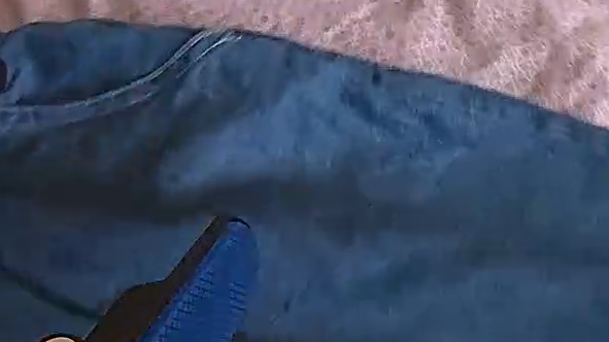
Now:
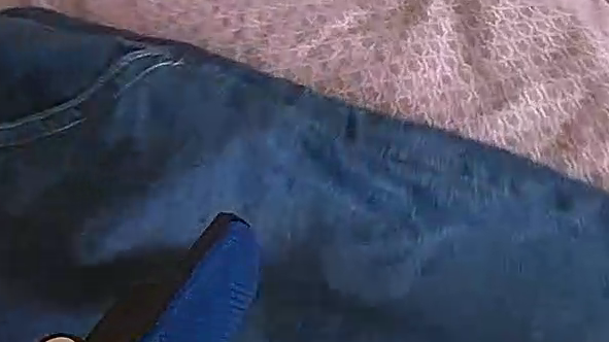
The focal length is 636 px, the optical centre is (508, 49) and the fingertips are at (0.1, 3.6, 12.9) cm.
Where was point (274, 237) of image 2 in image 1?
[318, 164]
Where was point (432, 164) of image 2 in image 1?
[439, 99]
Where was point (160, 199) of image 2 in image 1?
[228, 144]
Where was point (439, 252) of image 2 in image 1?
[447, 171]
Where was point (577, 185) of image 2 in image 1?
[551, 113]
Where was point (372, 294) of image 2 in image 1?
[397, 201]
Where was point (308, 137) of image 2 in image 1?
[345, 85]
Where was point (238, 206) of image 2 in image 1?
[289, 145]
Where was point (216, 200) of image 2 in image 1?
[273, 141]
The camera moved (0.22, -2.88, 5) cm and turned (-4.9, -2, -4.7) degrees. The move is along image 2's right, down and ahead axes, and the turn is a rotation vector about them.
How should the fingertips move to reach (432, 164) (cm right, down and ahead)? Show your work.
Same point in image 1: (439, 99)
Lens distortion: small
With the camera's turn undone = (439, 99) rotated by (4.9, 2, 4.7) degrees = (460, 40)
Disparity in y = 40 - 164 = -124 px
Pixels from centre = 40 - 49 = -9 px
Depth = (focal length × move down - pixels from centre × move ahead) / disparity = (636 × (-2.88) - (-9) × 5) / (-124) = (-1831.68 - (-45)) / (-124) = -1786.68 / (-124) = 14.4 cm
Right of the camera = (x - centre x) × depth / focal length = (432 - 508) × 14.4 / 636 = -1.7 cm
Down from the camera = (y - centre y) × depth / focal length = (164 - 49) × 14.4 / 636 = 2.6 cm
From the fingertips = (right, down, depth) - fingertips = (-1.7, 2.6, 14.4) - (0.1, 3.6, 12.9) = (-1.8, -1.0, 1.5) cm
Between the fingers? no
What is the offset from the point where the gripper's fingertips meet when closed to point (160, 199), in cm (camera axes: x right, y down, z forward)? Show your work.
Same point in image 1: (228, 144)
Lens distortion: too large to triangulate
Estimated depth ≈ 12.7 cm
Right of the camera ≈ -8.0 cm
Down from the camera ≈ 3.4 cm
From the fingertips = (right, down, depth) - fingertips = (-8.0, 3.4, 12.7) - (0.1, 3.6, 12.9) = (-8.1, -0.2, -0.2) cm
Between the fingers? no
